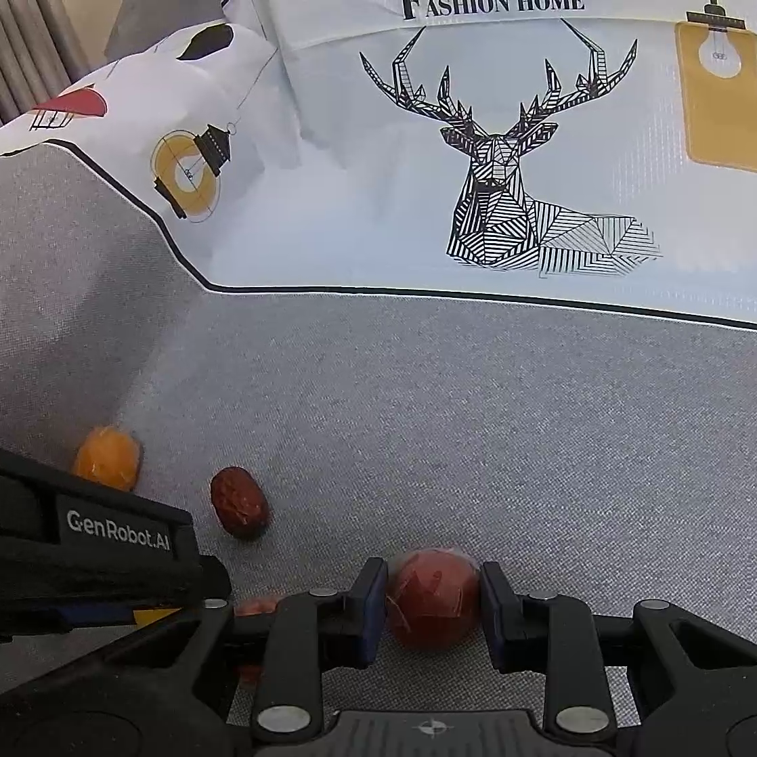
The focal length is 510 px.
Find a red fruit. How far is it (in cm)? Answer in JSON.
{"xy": [434, 600], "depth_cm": 12.9}
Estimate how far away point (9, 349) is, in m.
0.171
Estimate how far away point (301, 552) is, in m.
0.190
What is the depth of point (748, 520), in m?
0.165
